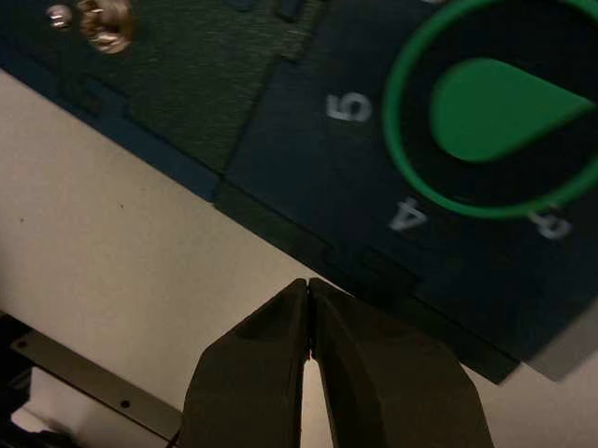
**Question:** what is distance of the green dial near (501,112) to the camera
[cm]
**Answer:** 9.0

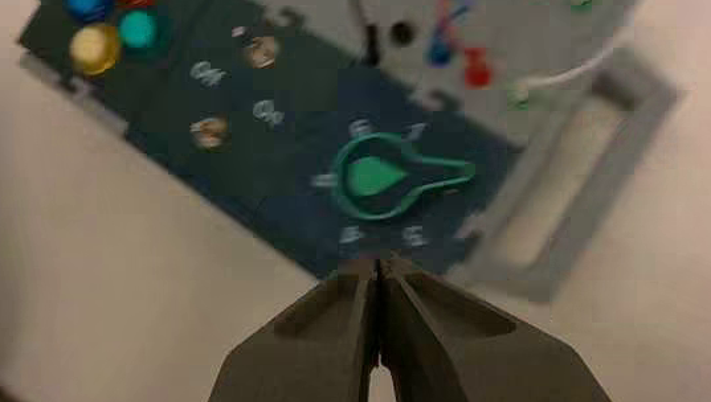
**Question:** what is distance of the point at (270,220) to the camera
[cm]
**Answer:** 30.1

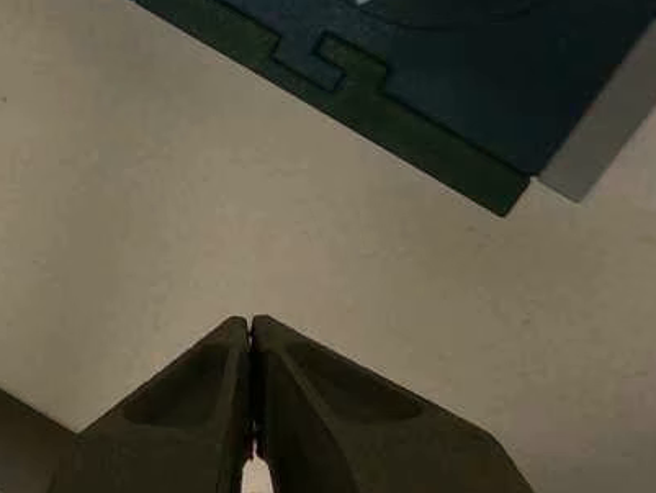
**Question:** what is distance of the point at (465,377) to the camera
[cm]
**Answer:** 25.9

